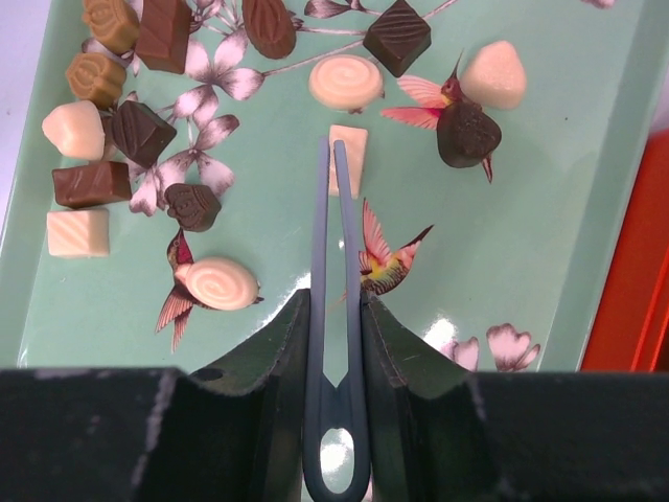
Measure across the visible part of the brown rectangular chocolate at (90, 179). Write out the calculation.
Real size ≈ 2.1 cm
Opposite edges: (88, 164), (95, 205)
Size in pixels = sqrt((95 - 88)^2 + (205 - 164)^2) = 42 px
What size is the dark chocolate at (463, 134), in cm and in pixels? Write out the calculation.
Real size ≈ 2.9 cm
Opposite edges: (441, 158), (484, 114)
Size in pixels = sqrt((484 - 441)^2 + (158 - 114)^2) = 62 px
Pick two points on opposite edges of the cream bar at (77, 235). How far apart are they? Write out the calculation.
Real size ≈ 2.4 cm
Opposite edges: (77, 211), (78, 257)
Size in pixels = sqrt((78 - 77)^2 + (257 - 211)^2) = 46 px
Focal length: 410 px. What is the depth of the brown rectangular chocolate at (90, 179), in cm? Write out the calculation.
Distance = focal length * real size / size in pixels = 410 * 2.1 / 42 = 20.5 cm
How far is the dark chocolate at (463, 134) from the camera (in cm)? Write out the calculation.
Distance = focal length * real size / size in pixels = 410 * 2.9 / 62 = 19.2 cm
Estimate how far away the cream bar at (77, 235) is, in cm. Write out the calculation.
Distance = focal length * real size / size in pixels = 410 * 2.4 / 46 = 21.4 cm
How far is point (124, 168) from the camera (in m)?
0.220
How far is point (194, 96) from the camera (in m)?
0.219
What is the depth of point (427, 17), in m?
0.213
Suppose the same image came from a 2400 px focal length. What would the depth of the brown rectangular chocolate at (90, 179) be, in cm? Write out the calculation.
Distance = focal length * real size / size in pixels = 2400 * 2.1 / 42 = 120.0 cm
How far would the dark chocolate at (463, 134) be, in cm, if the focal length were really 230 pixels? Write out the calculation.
Distance = focal length * real size / size in pixels = 230 * 2.9 / 62 = 10.8 cm
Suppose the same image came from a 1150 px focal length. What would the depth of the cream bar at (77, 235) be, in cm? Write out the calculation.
Distance = focal length * real size / size in pixels = 1150 * 2.4 / 46 = 60.0 cm
